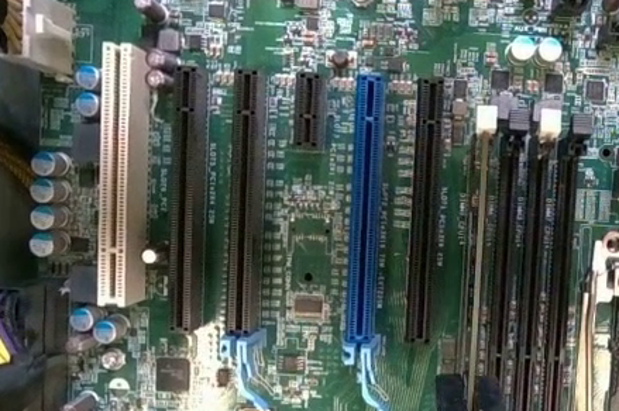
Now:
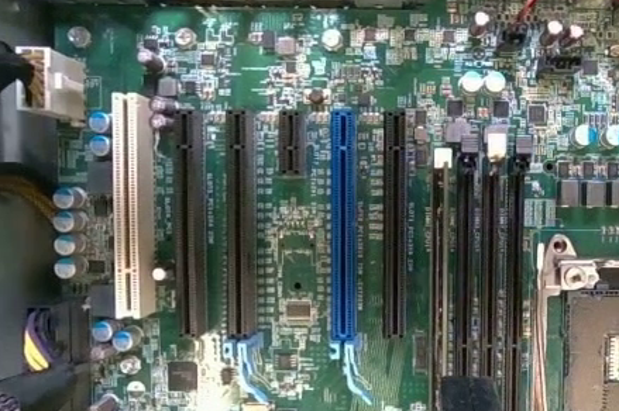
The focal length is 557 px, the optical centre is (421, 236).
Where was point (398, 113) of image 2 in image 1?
[435, 81]
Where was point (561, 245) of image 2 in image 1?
[616, 244]
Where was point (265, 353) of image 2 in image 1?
[268, 354]
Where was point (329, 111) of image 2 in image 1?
[354, 77]
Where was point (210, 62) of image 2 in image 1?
[219, 14]
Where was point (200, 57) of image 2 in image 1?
[208, 7]
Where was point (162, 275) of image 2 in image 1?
[153, 257]
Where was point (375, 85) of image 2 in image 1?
[409, 48]
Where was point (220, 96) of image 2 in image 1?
[229, 54]
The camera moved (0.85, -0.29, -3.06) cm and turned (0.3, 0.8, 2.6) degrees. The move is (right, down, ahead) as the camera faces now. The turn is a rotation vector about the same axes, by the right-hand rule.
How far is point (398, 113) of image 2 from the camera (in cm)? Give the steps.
Match in image 1: (435, 81)
Lens distortion: small
Without the rotation = (435, 81) rotated by (-0.3, -0.8, -2.6) degrees = (420, 84)
Shift in y = 84 - 113 = -29 px
Pixels from centre = 84 - 236 = -152 px
Depth = (focal length * move down - pixels from centre * move ahead) / shift = (557 * (-0.29) - (-152) * (-3.06)) / (-29) = (-161.53 - 465.12) / (-29) = -626.65 / (-29) = 21.6 cm
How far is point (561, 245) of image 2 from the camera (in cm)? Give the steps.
Match in image 1: (616, 244)
Lens distortion: small
Without the rotation = (616, 244) rotated by (-0.3, -0.8, -2.6) degrees = (608, 238)
Shift in x = 608 - 561 = 47 px
Pixels from centre = 608 - 421 = 187 px
Depth = (focal length * move right - pixels from centre * move ahead) / shift = (557 * 0.85 - 187 * (-3.06)) / 47 = (473.45 - (-572.22)) / 47 = 1045.67 / 47 = 22.2 cm
